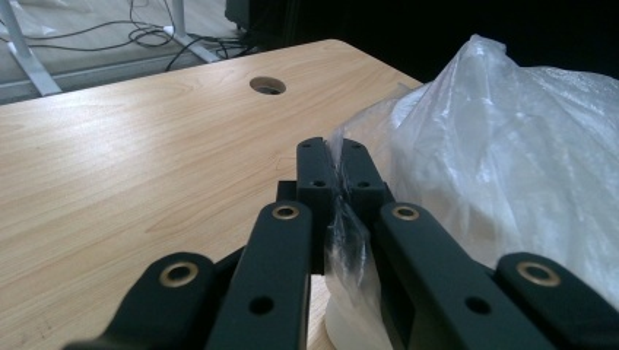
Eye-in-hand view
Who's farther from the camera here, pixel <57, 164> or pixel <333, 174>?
Pixel <57, 164>.

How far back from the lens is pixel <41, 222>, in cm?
22.0 centimeters.

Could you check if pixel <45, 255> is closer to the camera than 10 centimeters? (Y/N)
N.

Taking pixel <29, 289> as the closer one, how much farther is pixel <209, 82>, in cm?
21.4 centimeters.

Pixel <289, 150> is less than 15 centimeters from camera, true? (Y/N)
N.

